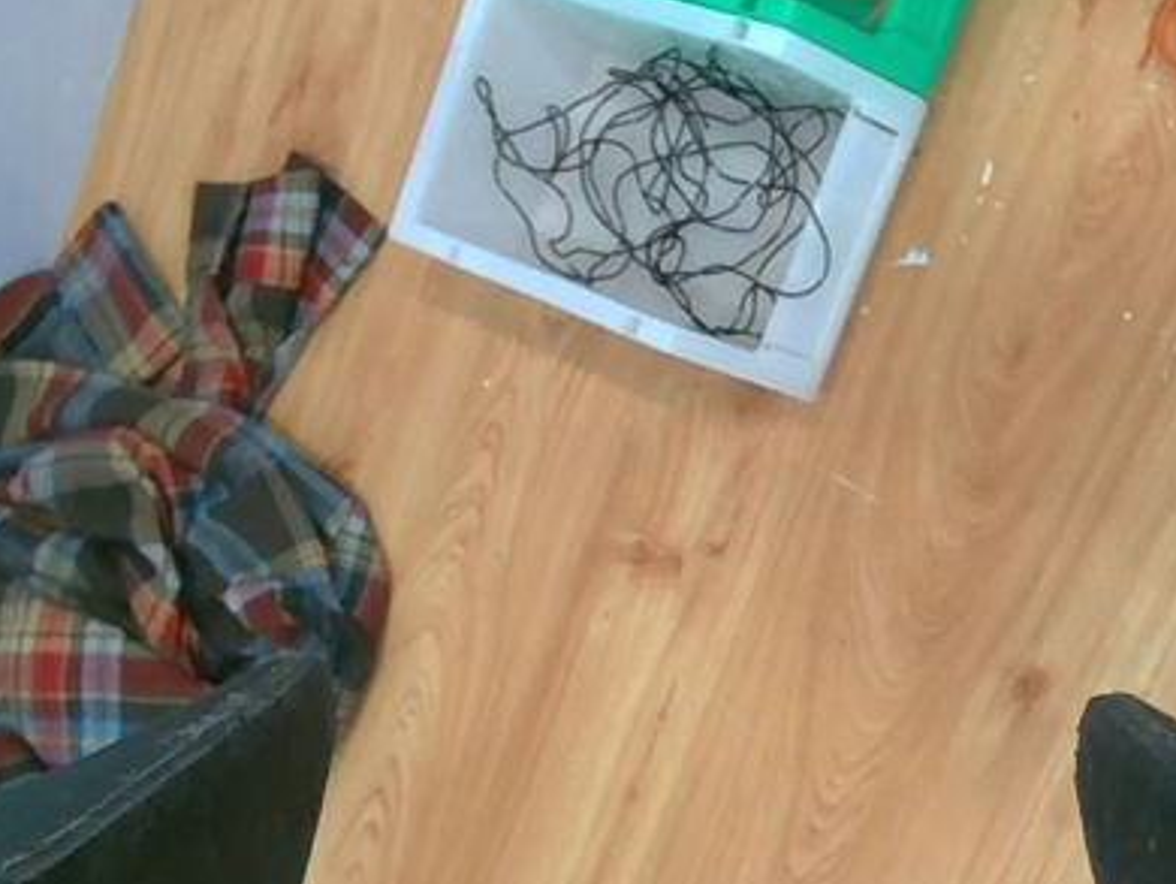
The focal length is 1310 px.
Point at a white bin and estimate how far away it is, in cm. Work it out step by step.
Position in the image: (562, 28)
Endpoints: (442, 82), (873, 249)
Span in pixels = √((873 − 442)² + (249 − 82)²) = 462 px
Physical span ≈ 18.5 cm
Distance from the camera = focal length × physical span / span in pixels = 1310 × 18.5 / 462 = 52.5 cm
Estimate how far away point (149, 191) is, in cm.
70.0
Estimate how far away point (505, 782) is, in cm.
59.9
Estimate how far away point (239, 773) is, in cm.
12.0
